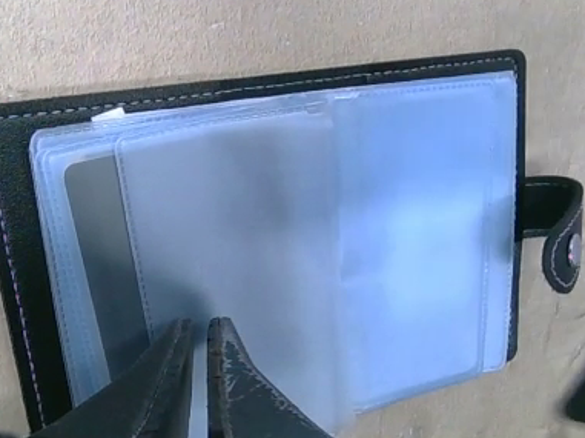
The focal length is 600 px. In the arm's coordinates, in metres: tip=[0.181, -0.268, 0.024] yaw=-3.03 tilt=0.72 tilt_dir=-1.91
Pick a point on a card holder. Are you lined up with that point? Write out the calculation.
Card holder: at (516, 203)
Spot straight below the gripper: (182, 315)
Gap right in the picture ≈ 0.106 m
Gap up in the picture ≈ 0.026 m
Picture right, in the arm's axes = (cos(yaw), sin(yaw)) = (cos(-3.03), sin(-3.03)) = (-0.994, -0.111)
Picture up, in the arm's axes = (-sin(yaw), cos(yaw)) = (0.111, -0.994)
Move = gap right × picture right + gap up × picture up = 0.106 × (-0.994, -0.111) + 0.026 × (0.111, -0.994) = (-0.102, -0.038) m
Goal = tip + move = (0.181, -0.268) + (-0.102, -0.038) = (0.079, -0.306) m
Length of the move = √((-0.102)² + (-0.038)²) = 0.109 m
Lined up (within 0.02 m)? 0.109 ≥ 0.02, so no
